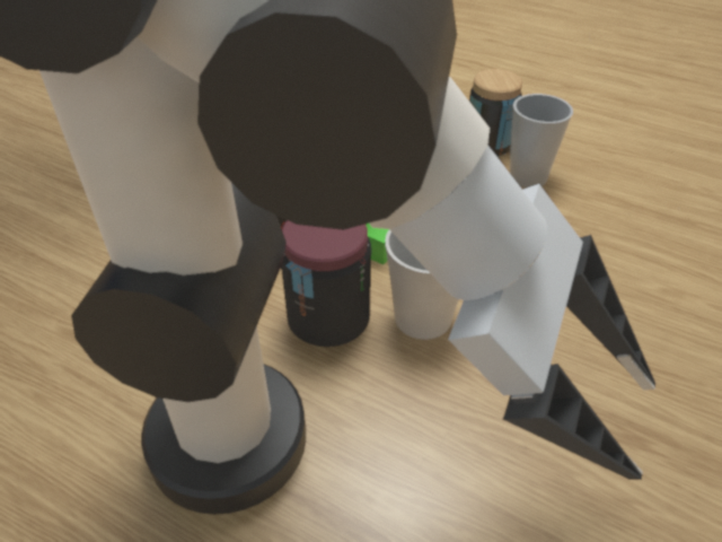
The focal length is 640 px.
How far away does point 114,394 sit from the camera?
1.992 feet

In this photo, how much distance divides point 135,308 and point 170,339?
29mm

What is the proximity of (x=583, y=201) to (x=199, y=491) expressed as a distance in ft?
1.947

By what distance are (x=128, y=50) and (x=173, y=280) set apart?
13.5cm

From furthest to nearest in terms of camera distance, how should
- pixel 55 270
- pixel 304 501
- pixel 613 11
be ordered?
pixel 613 11 → pixel 55 270 → pixel 304 501

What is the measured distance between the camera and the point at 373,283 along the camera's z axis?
2.352 ft

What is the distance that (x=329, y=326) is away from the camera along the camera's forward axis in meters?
0.622

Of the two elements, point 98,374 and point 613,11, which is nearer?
point 98,374

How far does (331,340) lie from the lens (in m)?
0.636

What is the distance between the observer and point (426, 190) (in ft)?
1.006

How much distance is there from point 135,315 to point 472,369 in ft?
1.179

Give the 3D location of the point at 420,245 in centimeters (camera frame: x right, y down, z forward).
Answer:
(3.1, -1.3, 33.8)

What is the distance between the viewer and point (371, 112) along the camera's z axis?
0.864 ft

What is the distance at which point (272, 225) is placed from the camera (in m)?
0.447

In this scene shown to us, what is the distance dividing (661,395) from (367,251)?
1.027 feet

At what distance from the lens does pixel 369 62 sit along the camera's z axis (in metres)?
0.249

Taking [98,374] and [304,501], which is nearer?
[304,501]

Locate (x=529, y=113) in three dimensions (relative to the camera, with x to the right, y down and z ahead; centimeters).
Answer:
(22.2, -20.7, 83.6)

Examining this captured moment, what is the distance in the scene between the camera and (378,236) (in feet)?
2.374

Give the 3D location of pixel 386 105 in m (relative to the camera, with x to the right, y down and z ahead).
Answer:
(0.010, -0.068, 0.260)

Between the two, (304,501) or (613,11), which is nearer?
(304,501)

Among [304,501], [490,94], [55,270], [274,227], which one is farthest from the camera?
[490,94]

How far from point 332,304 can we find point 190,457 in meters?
0.184
